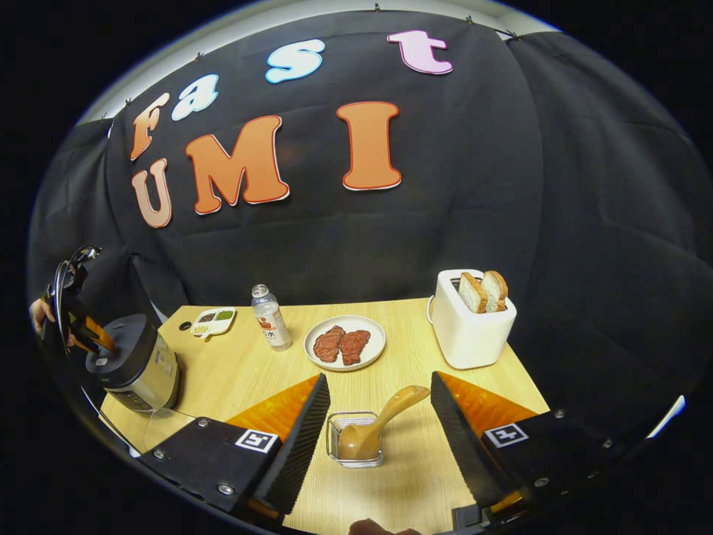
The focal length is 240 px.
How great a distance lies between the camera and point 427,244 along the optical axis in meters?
0.710

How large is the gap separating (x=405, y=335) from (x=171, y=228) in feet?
3.032

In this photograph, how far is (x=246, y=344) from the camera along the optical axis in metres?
0.592

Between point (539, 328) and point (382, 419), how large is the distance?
0.747m

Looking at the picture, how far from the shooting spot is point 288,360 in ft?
1.732

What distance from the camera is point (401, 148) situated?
0.585m

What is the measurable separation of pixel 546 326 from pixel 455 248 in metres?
0.458

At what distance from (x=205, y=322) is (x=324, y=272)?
473 mm

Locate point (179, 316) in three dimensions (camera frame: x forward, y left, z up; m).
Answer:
(0.760, 0.732, -0.217)

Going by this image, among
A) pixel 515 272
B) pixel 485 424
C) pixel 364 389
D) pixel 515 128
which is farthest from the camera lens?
pixel 515 272

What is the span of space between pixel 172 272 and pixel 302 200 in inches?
26.99

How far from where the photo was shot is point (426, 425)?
0.314 metres

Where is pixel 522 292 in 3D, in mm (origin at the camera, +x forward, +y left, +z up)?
(764, -646, -107)

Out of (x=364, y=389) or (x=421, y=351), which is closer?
(x=364, y=389)

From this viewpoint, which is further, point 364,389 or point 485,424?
point 364,389

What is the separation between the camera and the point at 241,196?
0.651 meters

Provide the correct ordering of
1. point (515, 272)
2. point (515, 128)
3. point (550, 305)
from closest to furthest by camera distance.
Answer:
1. point (515, 128)
2. point (550, 305)
3. point (515, 272)

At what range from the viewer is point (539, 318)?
641mm

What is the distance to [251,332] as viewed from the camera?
2.116 ft

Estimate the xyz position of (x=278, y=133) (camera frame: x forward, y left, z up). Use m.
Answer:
(0.566, 0.233, 0.442)

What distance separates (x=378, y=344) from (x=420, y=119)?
69.9 cm

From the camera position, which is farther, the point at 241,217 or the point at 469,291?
the point at 241,217

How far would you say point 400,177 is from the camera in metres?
0.624
